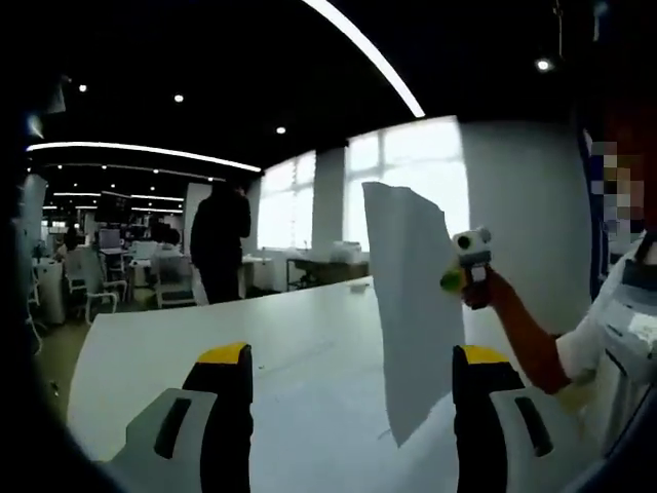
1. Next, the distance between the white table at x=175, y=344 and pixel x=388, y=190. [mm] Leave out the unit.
640
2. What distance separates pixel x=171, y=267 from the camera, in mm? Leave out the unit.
1628
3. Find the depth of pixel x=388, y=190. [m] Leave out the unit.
0.224
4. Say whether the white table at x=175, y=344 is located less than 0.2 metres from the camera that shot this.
no
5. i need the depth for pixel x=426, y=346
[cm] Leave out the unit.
22.2
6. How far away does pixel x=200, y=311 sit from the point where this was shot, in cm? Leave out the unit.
69.4
